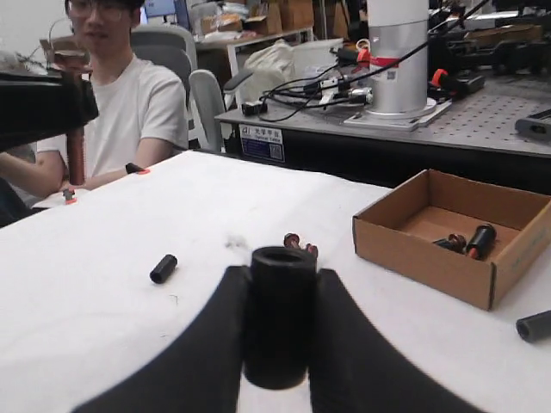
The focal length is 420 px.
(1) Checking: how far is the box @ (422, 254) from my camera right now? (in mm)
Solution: Around 401 millimetres
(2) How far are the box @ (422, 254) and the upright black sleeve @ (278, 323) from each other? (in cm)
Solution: Around 32.9 centimetres
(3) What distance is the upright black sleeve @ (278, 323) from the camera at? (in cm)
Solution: Around 10.3 centimetres
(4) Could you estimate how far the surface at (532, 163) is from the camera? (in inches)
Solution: Around 20.8 inches
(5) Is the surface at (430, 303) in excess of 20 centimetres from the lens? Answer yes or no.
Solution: Yes
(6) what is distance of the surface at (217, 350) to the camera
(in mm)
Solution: Around 75 millimetres
